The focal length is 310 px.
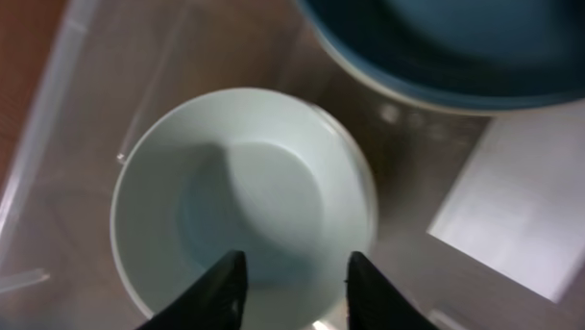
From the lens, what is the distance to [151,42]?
261 mm

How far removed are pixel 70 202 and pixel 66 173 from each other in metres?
0.028

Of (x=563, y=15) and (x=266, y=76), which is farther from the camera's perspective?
(x=266, y=76)

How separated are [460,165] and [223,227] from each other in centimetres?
14.3

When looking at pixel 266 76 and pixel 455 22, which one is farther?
pixel 266 76

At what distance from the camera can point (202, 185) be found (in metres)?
0.176

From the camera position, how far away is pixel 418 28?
15.5 cm

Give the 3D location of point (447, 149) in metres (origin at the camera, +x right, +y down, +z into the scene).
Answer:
(0.093, -0.009, 0.187)

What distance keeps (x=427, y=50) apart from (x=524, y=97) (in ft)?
0.183

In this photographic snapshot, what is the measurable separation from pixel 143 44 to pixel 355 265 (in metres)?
0.265

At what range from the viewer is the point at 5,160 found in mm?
328

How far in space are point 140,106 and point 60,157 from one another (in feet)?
0.363

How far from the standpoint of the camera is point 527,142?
0.173 metres

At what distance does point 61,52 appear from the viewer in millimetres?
297

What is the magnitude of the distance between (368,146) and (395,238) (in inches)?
2.39

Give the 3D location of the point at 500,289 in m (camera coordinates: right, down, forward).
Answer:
(0.121, 0.072, 0.179)

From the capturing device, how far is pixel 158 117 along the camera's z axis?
260 mm

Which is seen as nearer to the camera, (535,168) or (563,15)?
(563,15)

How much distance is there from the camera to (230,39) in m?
0.236

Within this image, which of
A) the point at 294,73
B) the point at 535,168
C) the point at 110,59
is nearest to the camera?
the point at 535,168

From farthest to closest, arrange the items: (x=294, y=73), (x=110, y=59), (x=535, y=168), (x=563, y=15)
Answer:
(x=110, y=59)
(x=294, y=73)
(x=535, y=168)
(x=563, y=15)

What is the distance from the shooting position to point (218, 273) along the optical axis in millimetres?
75

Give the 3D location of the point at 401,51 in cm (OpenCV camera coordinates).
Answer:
(5.3, -5.6, 15.2)
